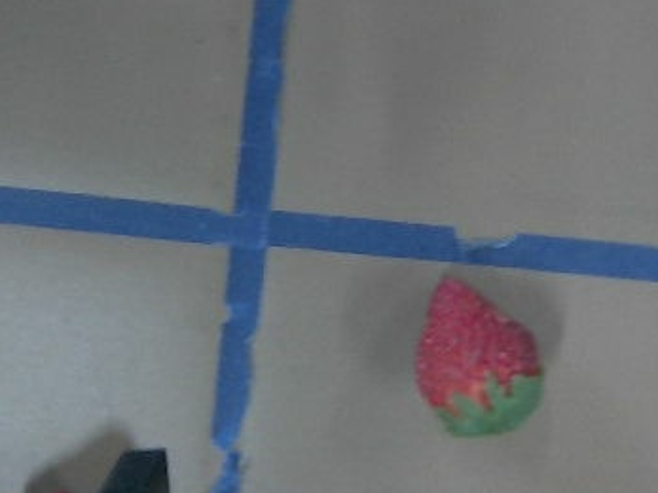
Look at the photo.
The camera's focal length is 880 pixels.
1. How close are the fingertips to the strawberry @ (478, 357), distance-wise? Tell me briefly.
Around 0.052 m to the strawberry @ (478, 357).
